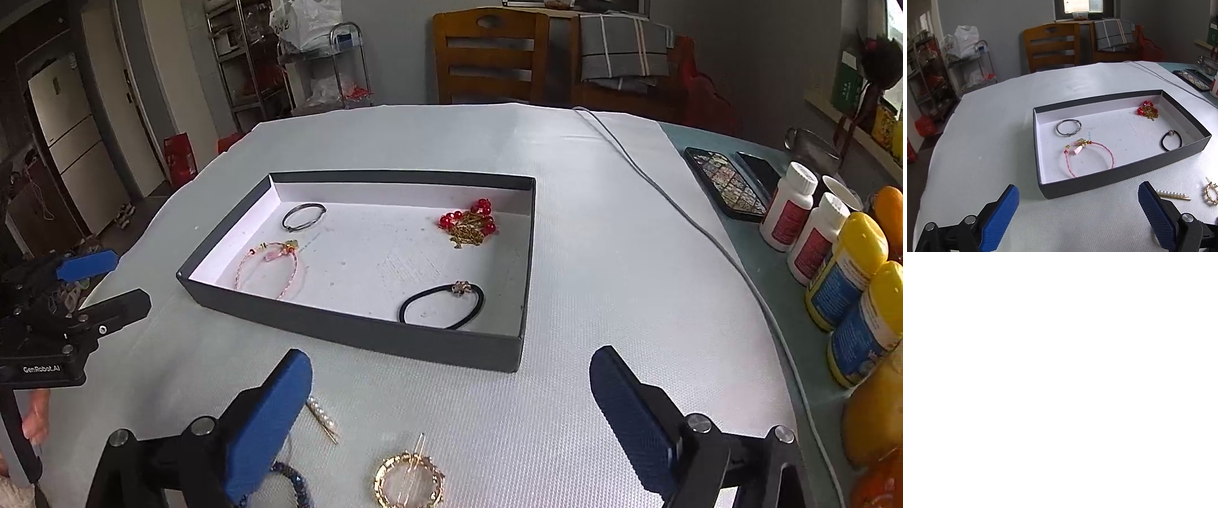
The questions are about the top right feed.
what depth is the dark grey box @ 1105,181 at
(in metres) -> It's 0.201 m away.
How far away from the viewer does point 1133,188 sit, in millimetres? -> It's 199 mm away.
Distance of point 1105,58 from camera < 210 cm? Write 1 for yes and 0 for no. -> 1
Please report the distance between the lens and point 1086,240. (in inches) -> It's 6.1 in away.
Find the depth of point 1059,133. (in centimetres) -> Looks like 30.3 cm.
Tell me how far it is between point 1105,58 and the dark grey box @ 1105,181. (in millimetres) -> 1136 mm
